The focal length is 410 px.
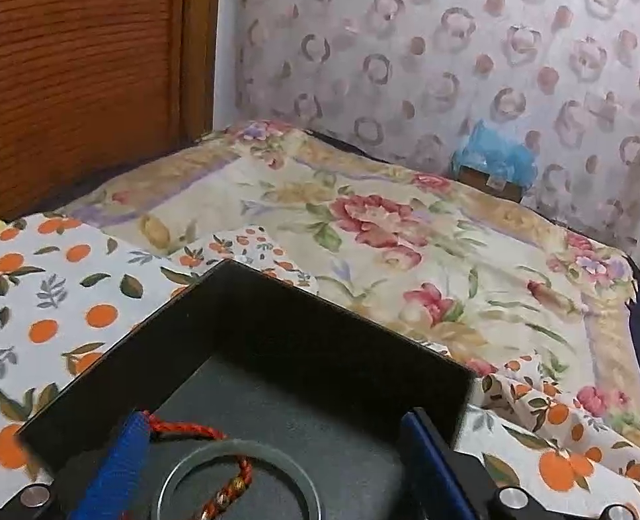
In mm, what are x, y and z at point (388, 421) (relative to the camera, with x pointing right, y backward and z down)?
(33, -179, 75)

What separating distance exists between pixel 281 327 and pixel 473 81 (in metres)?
1.86

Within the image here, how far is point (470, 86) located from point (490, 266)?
1.16 metres

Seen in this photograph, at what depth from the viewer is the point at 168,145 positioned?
1.20 meters

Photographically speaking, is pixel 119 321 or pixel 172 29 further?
pixel 172 29

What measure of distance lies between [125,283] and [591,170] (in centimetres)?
198.0

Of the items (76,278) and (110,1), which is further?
(110,1)

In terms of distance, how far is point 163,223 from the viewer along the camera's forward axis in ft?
2.56

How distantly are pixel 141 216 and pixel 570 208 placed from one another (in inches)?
72.00

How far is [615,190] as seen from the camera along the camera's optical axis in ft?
5.04

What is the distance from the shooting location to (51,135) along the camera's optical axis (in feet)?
2.54

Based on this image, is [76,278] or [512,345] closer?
[76,278]

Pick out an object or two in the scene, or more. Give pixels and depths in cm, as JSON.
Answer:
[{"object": "box", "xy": [343, 354], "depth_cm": 17.9}]

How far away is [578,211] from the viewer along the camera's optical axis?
1.67 m

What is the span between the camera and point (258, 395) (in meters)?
0.20

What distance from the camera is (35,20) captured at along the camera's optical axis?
1.975 feet

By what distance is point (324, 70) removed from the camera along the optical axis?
188.7 centimetres

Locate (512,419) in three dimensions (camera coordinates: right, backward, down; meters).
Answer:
(0.239, -0.427, 0.182)
